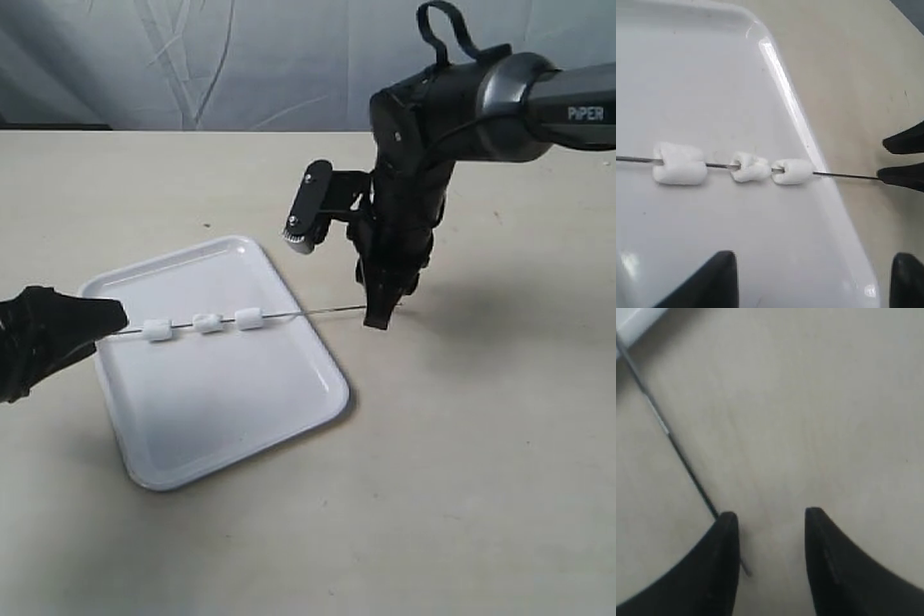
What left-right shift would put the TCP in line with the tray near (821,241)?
right: 0.2 in
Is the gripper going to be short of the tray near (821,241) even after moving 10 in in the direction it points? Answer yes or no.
no
